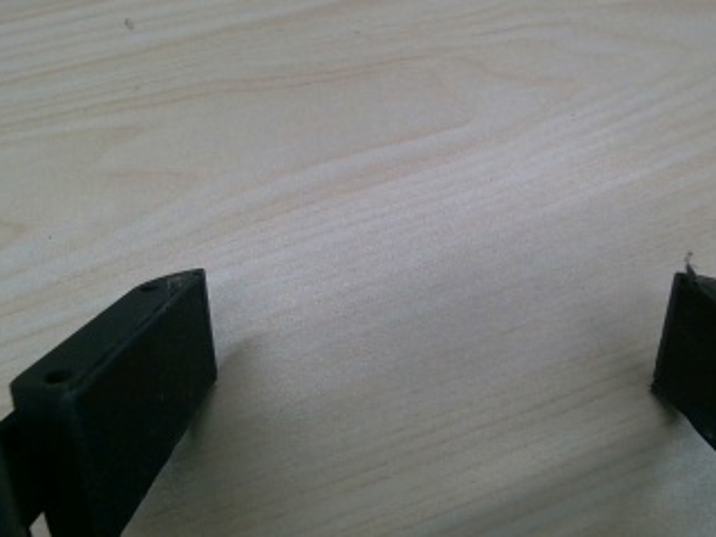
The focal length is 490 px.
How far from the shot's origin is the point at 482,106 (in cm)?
12.8

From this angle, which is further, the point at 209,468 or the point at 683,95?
the point at 683,95

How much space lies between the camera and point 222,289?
0.108 meters

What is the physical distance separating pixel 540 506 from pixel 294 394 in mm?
49

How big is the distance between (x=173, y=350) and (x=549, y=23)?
140mm

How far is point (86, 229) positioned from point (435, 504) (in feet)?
0.324

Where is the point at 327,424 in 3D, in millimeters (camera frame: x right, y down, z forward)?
(-6, 30, 93)

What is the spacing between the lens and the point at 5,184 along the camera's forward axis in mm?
126

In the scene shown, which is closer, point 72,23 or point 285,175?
point 285,175

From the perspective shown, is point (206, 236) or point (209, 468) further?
point (206, 236)

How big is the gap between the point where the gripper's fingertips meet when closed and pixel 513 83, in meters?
0.066

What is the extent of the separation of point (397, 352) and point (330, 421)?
0.062ft

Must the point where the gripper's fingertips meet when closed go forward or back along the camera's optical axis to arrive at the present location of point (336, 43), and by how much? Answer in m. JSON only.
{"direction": "forward", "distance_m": 0.032}

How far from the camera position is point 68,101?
139 mm

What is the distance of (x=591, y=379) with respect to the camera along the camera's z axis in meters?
0.093

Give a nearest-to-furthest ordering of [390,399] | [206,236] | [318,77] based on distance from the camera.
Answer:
1. [390,399]
2. [206,236]
3. [318,77]

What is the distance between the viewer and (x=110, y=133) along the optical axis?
0.433 ft

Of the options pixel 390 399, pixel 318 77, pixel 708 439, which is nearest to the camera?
pixel 708 439

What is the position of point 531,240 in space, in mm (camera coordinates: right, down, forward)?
(40, -6, 108)

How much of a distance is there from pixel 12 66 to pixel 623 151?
17.3 cm

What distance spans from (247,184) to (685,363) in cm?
10.0

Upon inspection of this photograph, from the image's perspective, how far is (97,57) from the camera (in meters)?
0.147

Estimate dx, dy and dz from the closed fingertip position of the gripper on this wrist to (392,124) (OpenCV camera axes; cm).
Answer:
(-0.9, -4.4, 1.6)

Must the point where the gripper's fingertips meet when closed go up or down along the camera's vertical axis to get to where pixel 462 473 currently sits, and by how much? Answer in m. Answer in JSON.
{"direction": "down", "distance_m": 0.031}

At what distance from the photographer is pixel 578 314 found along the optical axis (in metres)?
0.099

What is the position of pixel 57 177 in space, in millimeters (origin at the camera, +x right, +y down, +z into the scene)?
(-75, -23, 126)

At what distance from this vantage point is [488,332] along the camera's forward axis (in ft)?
0.324
